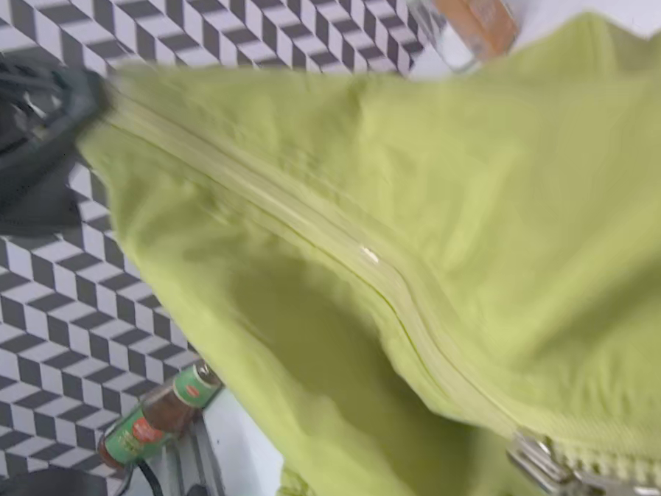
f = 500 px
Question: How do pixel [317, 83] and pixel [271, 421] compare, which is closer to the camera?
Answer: pixel [271, 421]

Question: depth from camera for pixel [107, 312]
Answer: 67.9 centimeters

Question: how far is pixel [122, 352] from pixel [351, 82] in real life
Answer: 56.0 centimeters

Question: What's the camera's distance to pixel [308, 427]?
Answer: 16.2 centimeters

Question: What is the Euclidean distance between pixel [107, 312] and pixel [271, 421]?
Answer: 55.3 centimeters

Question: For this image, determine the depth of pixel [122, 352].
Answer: 69.1 centimeters

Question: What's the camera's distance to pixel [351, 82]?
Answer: 22.0 centimeters

